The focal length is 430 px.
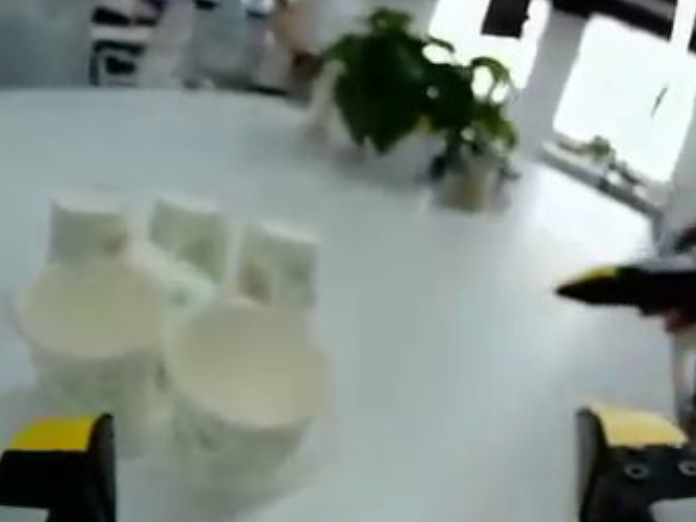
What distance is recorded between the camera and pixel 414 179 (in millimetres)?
814

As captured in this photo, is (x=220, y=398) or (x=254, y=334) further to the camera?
(x=254, y=334)

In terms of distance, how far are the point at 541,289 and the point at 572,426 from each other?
0.879 feet

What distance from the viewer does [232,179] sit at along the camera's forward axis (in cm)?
57.3

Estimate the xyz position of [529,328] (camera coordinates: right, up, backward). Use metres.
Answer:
(0.198, -0.076, -0.447)

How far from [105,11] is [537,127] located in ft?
15.987

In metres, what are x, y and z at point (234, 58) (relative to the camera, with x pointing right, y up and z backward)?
(-0.697, 1.243, -2.425)

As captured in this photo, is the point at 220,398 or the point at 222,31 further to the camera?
the point at 222,31

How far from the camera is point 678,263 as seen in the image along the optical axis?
25.0 cm

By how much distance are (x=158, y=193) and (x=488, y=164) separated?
55.0cm

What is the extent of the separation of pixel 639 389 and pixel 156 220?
0.497m

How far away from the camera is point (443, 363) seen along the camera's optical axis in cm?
35.2

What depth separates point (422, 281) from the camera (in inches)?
18.63

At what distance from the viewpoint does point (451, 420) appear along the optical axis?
0.962ft

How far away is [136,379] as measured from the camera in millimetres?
172

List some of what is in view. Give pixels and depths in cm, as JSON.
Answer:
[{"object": "potted plant", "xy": [422, 97], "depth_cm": 67.4}]

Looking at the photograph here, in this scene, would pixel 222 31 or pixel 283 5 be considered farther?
pixel 222 31

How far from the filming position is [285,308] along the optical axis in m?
0.297
